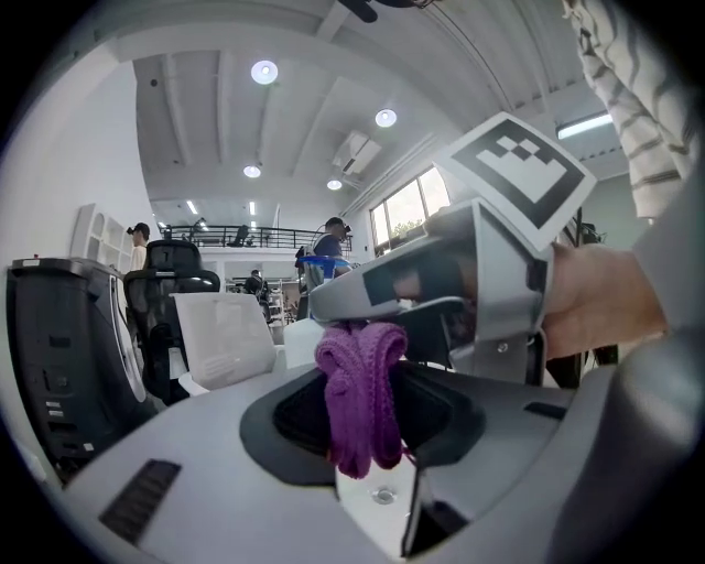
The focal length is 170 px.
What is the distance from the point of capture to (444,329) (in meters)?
0.13

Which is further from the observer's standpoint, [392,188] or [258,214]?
[258,214]

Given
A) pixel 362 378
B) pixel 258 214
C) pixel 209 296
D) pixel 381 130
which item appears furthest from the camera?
pixel 258 214

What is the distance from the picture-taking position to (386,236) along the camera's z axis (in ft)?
18.12

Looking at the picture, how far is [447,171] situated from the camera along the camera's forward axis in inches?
3.03

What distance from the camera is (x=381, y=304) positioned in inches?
4.09

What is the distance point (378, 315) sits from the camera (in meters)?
0.11

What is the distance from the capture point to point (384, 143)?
3948 millimetres

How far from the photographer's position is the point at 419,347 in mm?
138

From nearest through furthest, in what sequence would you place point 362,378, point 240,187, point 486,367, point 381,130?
1. point 362,378
2. point 486,367
3. point 381,130
4. point 240,187

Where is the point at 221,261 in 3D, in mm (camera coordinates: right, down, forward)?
(-3544, -534, 3764)

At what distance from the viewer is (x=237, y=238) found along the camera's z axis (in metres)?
4.24

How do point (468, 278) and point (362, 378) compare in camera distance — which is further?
point (468, 278)

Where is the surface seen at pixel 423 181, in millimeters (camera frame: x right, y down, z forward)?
(1956, -2850, 4114)

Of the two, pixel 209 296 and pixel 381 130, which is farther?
pixel 381 130

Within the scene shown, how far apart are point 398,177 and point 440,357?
17.864 ft

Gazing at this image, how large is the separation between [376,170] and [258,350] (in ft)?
18.17

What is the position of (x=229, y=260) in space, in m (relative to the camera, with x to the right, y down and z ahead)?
(-3.389, -0.572, 3.900)

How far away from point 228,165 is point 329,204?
3.68m

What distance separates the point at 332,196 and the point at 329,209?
510 mm

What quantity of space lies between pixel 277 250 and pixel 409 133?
195.52 inches

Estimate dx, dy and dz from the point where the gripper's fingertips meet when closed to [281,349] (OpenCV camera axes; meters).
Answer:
(-0.411, 0.324, 0.730)

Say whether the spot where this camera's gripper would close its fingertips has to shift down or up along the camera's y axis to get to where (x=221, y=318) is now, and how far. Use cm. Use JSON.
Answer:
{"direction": "down", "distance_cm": 12.1}

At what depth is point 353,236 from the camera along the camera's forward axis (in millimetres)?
6400

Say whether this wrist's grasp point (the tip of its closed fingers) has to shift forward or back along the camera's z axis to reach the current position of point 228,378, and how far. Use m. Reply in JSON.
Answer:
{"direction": "forward", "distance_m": 0.458}

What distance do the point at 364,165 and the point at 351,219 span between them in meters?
2.24

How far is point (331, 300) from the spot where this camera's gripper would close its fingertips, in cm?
4.8
